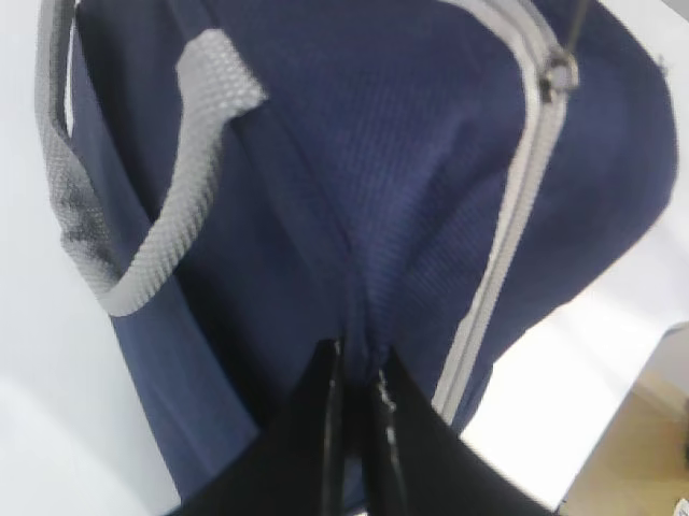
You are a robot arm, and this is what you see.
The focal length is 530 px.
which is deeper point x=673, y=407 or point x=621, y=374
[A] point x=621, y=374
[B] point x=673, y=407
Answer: [B]
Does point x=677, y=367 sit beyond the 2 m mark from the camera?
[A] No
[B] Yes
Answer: [A]
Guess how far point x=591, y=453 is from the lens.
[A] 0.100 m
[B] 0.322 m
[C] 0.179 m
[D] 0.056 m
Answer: [B]
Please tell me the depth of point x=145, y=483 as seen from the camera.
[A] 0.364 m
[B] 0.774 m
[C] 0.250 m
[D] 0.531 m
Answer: [C]
